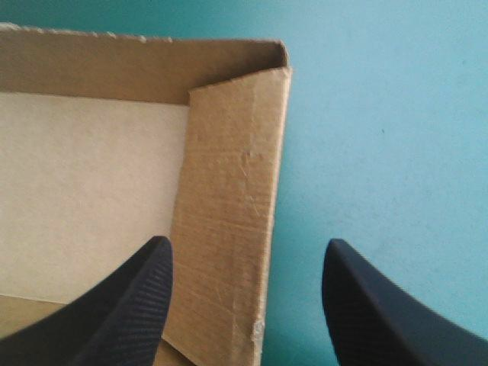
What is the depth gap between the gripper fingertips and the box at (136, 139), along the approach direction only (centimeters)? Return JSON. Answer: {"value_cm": 20.3}
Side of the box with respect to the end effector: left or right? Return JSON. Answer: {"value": "left"}
